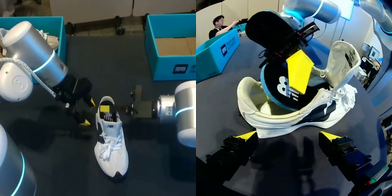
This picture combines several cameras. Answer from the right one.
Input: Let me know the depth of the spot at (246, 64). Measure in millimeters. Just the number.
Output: 304
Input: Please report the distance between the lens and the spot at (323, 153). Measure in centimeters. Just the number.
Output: 15.9
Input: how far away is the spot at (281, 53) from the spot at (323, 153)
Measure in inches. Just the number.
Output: 8.8
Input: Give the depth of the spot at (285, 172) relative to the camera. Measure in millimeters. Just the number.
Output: 127
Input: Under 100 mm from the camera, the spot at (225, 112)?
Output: No
